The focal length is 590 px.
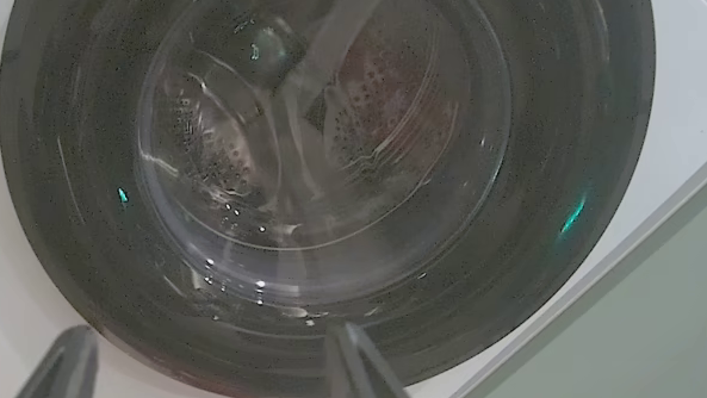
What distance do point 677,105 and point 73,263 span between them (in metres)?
0.513

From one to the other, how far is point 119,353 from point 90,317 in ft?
0.285

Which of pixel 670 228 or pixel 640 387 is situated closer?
pixel 670 228

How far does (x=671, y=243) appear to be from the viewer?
62.5cm

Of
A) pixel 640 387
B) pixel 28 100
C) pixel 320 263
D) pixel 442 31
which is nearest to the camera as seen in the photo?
pixel 28 100

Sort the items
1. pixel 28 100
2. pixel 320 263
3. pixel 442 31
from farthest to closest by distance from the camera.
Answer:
1. pixel 320 263
2. pixel 442 31
3. pixel 28 100

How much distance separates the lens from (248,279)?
1.852ft

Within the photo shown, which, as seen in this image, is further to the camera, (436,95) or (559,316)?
(559,316)

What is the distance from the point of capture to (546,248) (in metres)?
0.544

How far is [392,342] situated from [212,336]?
171 millimetres

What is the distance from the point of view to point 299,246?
567 mm

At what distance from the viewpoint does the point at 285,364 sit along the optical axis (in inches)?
21.65

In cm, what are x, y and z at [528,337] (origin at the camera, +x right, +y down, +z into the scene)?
(18.4, 15.0, 66.7)

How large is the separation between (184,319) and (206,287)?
0.036 meters

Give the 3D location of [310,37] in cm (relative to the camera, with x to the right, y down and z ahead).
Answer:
(-3.5, -12.5, 47.8)

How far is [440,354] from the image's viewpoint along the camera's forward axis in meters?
0.573

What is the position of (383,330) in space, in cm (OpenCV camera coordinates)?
(2.7, 12.4, 56.5)

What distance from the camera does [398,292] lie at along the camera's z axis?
562 mm

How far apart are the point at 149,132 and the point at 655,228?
0.474 m

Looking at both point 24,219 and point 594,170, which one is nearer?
point 24,219

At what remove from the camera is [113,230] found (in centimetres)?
46.3

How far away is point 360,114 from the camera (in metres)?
0.518

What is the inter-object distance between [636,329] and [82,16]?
24.30 inches
